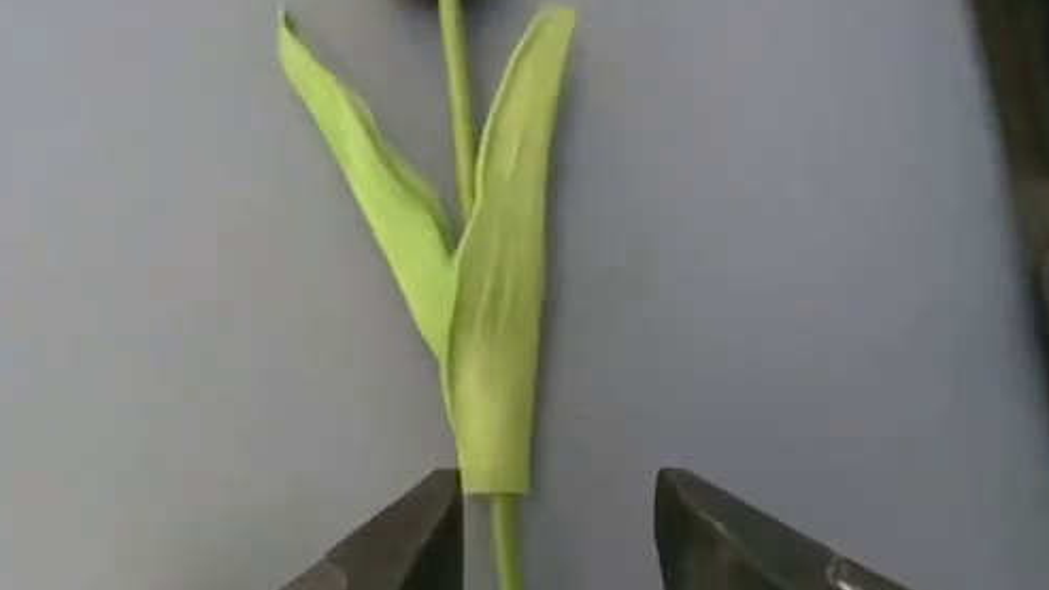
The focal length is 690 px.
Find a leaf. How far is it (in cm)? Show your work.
Position in the image: (501, 256)
Endpoints: (461, 244), (544, 253)
Size in pixels = sqrt((544 - 461)^2 + (253 - 244)^2) = 83 px
True size ≈ 1.7 cm
Depth = focal length * true size / size in pixels = 690 * 1.7 / 83 = 14.1 cm
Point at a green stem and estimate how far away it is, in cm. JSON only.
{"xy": [505, 501], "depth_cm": 13.1}
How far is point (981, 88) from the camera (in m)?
0.17
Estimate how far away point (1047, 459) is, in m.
0.14
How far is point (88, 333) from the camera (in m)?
0.14
